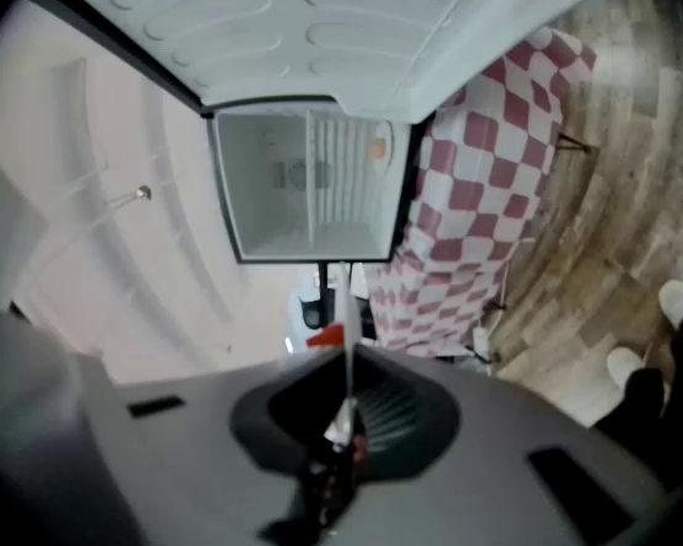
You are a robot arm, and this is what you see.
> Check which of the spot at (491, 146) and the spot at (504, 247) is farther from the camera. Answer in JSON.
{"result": "spot at (504, 247)"}
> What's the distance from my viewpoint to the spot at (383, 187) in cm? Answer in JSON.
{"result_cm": 48.3}
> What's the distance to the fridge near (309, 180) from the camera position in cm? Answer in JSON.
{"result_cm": 43.9}
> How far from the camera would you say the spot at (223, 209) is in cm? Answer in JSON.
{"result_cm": 39.6}
